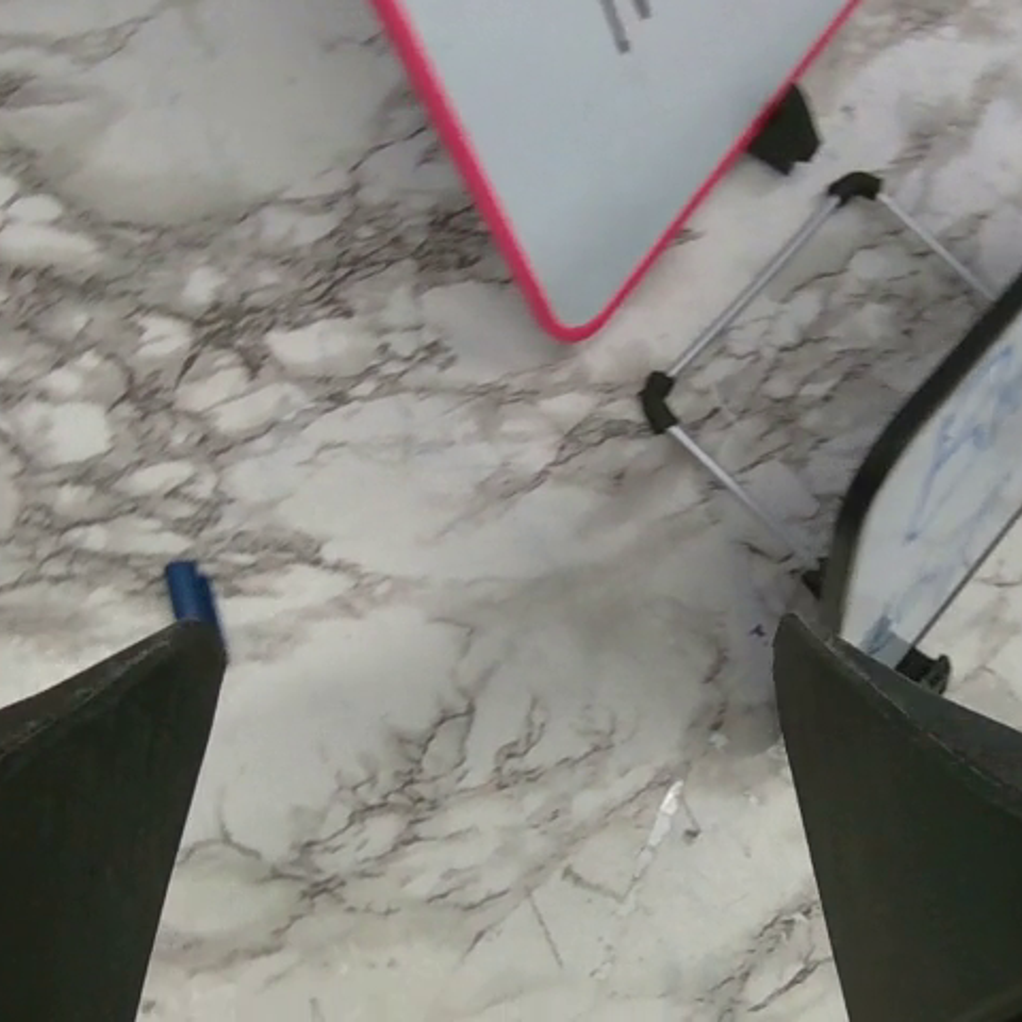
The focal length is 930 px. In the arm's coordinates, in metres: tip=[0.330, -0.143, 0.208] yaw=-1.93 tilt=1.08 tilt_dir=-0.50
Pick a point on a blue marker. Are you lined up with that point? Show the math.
Blue marker: at (188, 586)
Where the gripper would land, going straight down: (373, 672)
Gap right in the picture ≈ -0.064 m
Gap up in the picture ≈ 0.027 m
Picture right, in the arm's axes = (cos(yaw), sin(yaw)) = (cos(-1.93), sin(-1.93)) = (-0.352, -0.936)
Picture up, in the arm's axes = (-sin(yaw), cos(yaw)) = (0.936, -0.352)
Move = gap right × picture right + gap up × picture up = -0.064 × (-0.352, -0.936) + 0.027 × (0.936, -0.352) = (0.048, 0.050) m
New position = tip + move = (0.330, -0.143) + (0.048, 0.050) = (0.378, -0.093) m
Distance to move = √(0.048² + 0.050²) = 0.069 m
Lined up (within 0.02 m)? 0.069 ≥ 0.02, so no
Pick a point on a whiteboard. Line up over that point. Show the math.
Whiteboard: at (595, 96)
Where the gripper would land, going straight down: (373, 672)
Gap right in the picture ≈ 0.056 m
Gap up in the picture ≈ 0.182 m
Picture right, in the arm's axes = (cos(yaw), sin(yaw)) = (cos(-1.93), sin(-1.93)) = (-0.352, -0.936)
Picture up, in the arm's axes = (-sin(yaw), cos(yaw)) = (0.936, -0.352)
Move = gap right × picture right + gap up × picture up = 0.056 × (-0.352, -0.936) + 0.182 × (0.936, -0.352) = (0.151, -0.116) m
New position = tip + move = (0.330, -0.143) + (0.151, -0.116) = (0.481, -0.259) m
Distance to move = √(0.151² + (-0.116)²) = 0.190 m
Lined up to begin with (within 0.02 m)? 0.190 ≥ 0.02, so no
